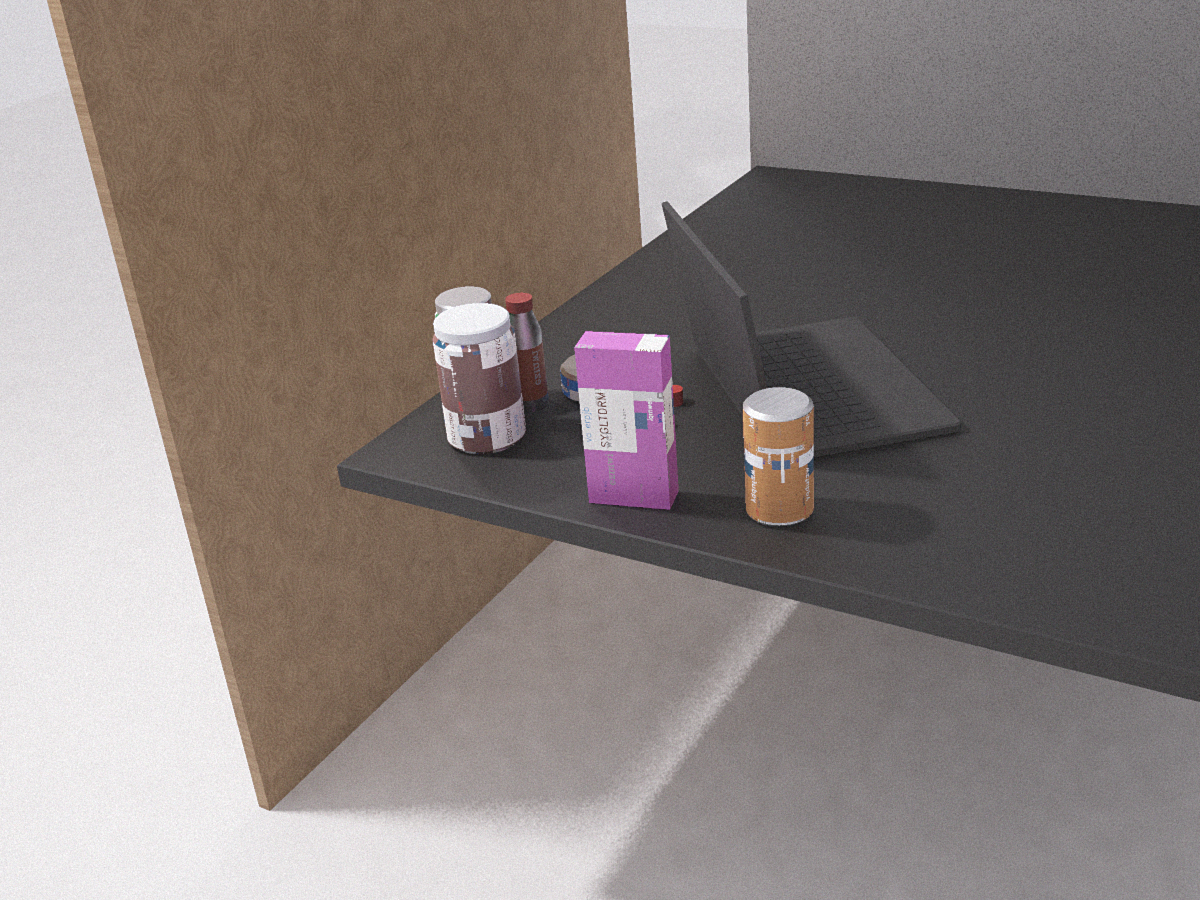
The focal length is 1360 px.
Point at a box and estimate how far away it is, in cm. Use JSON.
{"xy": [628, 419], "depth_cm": 132.4}
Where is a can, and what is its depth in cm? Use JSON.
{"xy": [779, 456], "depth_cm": 127.5}
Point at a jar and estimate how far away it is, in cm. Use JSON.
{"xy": [479, 378], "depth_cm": 144.4}
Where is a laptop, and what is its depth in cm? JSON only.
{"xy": [804, 360], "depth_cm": 160.9}
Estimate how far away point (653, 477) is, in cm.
134.8
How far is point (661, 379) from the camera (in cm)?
129.2
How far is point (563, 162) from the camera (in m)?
2.251
